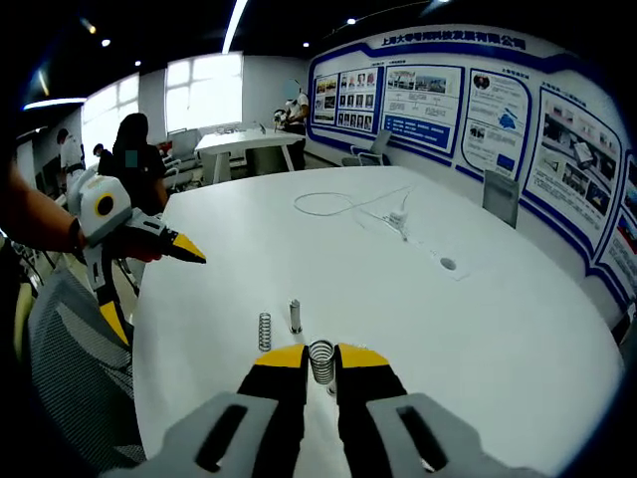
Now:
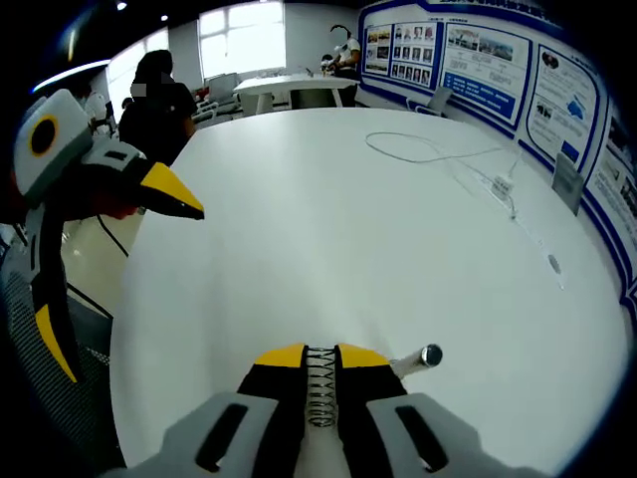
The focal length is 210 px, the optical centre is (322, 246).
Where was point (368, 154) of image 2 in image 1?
[293, 214]
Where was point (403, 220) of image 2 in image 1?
[308, 255]
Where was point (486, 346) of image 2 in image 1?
[359, 315]
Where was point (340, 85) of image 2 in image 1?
[289, 141]
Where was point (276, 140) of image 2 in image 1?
[232, 208]
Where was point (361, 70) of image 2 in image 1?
[310, 121]
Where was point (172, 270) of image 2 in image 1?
[177, 290]
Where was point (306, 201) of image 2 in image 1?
[251, 250]
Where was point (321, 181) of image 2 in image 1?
[261, 237]
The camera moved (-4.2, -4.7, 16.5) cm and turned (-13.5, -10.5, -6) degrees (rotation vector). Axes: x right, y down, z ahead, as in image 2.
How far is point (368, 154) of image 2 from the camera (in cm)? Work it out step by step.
In image 1: (293, 214)
Lens distortion: too large to triangulate
Estimated depth ≈ 32.5 cm
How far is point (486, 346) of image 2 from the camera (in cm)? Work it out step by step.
In image 1: (359, 315)
Lens distortion: too large to triangulate
Estimated depth ≈ 12.4 cm
